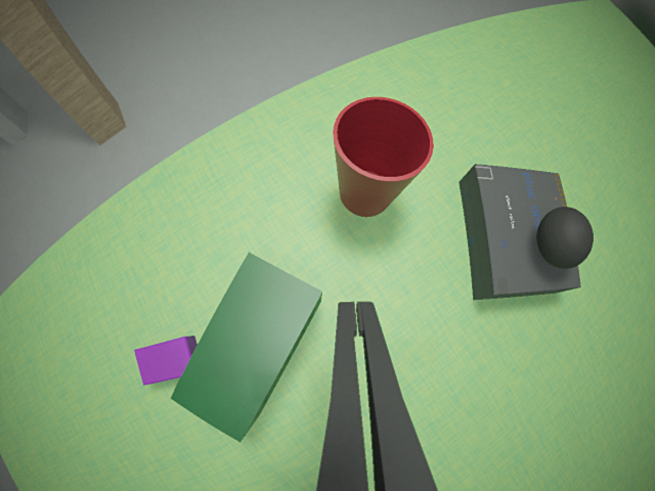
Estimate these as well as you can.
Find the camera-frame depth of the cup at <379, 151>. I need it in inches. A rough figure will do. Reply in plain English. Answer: In this image, the depth of the cup at <379, 151> is roughly 12 in.
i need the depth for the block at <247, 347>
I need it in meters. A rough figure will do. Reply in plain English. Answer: From where the picture was taken, the block at <247, 347> is about 0.21 m away.
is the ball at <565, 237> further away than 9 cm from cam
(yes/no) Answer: Yes.
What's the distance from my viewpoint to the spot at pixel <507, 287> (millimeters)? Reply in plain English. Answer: The spot at pixel <507, 287> appears at a camera distance of 258 mm.
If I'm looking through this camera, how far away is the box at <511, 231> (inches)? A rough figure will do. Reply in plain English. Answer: In this image, the depth of the box at <511, 231> is roughly 11 in.
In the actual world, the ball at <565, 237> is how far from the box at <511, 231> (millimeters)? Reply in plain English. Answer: distance from the ball at <565, 237> to the box at <511, 231> is roughly 58 mm
